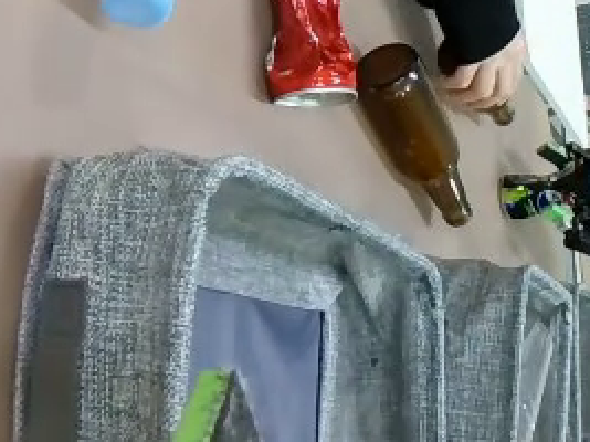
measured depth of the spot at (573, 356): 84.2 centimeters
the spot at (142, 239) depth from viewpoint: 27.9 centimeters
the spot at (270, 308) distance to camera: 45.9 centimeters
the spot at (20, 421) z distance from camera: 29.4 centimeters
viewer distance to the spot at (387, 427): 51.5 centimeters
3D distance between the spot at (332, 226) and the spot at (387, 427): 18.8 centimeters
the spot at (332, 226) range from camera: 39.0 centimeters
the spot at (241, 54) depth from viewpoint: 46.1 centimeters
